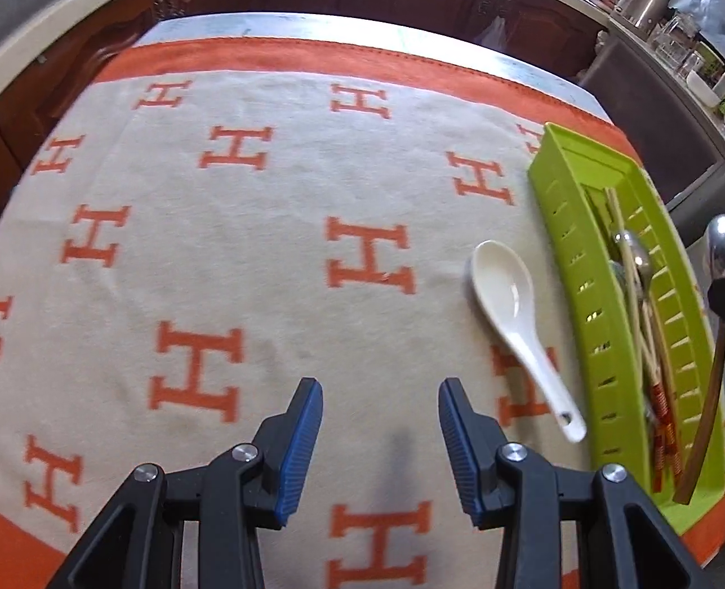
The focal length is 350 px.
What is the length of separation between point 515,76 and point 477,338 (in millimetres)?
369

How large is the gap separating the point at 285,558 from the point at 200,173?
0.221 m

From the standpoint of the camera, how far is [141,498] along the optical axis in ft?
0.192

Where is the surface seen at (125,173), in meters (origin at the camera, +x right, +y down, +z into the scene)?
(-0.166, -0.083, 0.190)

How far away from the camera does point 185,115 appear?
8.65 inches

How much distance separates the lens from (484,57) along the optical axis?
355mm

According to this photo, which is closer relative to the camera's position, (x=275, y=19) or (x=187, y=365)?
(x=187, y=365)

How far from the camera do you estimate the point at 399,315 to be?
7.05 inches

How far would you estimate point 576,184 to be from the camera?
0.186 meters

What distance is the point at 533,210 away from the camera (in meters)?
0.233

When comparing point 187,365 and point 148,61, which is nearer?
point 187,365

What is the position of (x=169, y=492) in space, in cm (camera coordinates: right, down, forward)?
(-4.9, 4.9, 6.6)

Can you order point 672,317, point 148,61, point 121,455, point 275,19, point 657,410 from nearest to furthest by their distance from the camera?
point 121,455, point 657,410, point 672,317, point 148,61, point 275,19

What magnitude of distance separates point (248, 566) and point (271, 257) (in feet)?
0.508

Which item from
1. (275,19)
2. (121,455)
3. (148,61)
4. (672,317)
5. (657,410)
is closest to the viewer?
(121,455)

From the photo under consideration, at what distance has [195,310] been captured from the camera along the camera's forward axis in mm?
162

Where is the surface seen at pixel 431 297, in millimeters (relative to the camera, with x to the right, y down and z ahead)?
(37, 1, 187)

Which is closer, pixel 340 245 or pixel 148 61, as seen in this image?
pixel 340 245

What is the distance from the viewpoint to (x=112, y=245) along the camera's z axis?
0.167 m

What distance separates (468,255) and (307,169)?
11.5 cm

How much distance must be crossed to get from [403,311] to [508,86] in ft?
1.033

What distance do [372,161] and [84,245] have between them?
19.9 centimetres

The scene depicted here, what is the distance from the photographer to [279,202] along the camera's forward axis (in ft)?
0.646
